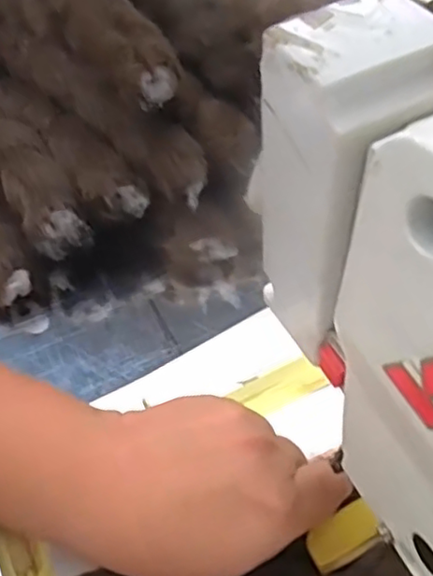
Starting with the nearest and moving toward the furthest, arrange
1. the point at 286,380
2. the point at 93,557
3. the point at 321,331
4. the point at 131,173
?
the point at 321,331 → the point at 93,557 → the point at 286,380 → the point at 131,173

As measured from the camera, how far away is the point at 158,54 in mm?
387

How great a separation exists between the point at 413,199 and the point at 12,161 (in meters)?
0.341

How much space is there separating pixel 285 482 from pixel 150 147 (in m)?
0.247

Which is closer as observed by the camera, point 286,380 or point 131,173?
point 286,380

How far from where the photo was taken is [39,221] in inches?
15.95

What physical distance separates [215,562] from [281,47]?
0.217 meters

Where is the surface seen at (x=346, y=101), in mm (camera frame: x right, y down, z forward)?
(33, -48, 162)

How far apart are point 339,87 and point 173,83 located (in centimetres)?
25.5

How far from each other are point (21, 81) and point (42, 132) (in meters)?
0.073

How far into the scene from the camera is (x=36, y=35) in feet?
1.543

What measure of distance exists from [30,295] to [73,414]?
0.155 meters

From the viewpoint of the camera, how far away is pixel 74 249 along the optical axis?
428 millimetres

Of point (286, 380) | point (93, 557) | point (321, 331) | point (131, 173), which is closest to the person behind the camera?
point (321, 331)

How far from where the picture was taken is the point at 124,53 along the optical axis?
0.387m

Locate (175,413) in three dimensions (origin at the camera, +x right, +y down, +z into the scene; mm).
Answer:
(-20, 61, 315)

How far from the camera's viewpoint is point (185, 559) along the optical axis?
285mm

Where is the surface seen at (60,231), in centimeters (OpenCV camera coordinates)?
(-10.1, -3.7, 41.3)

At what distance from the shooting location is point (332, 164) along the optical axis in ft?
0.566

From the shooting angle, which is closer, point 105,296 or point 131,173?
point 131,173

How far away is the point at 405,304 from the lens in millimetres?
157

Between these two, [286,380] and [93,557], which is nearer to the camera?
[93,557]

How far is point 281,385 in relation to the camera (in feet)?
1.267
